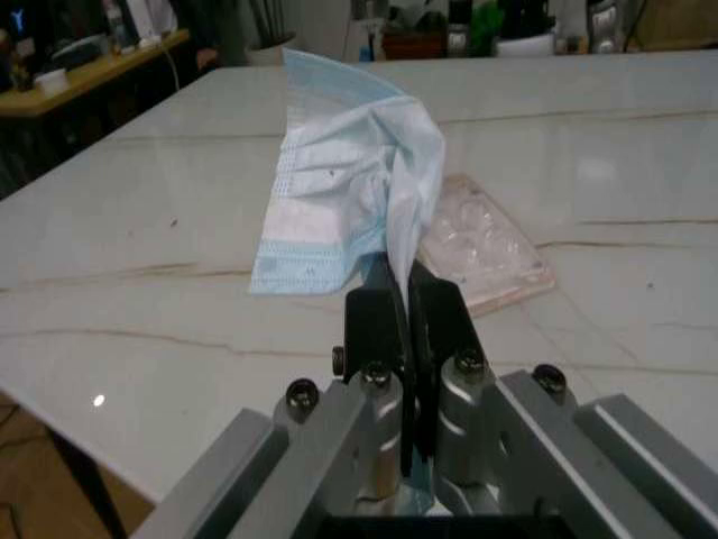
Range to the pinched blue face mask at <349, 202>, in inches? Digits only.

6.0

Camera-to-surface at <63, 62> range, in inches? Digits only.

64.4

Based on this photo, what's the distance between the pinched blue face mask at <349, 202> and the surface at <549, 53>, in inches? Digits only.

32.3

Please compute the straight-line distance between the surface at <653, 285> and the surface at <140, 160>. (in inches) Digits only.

32.2

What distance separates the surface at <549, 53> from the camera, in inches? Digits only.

30.5

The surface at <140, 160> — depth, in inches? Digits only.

28.3

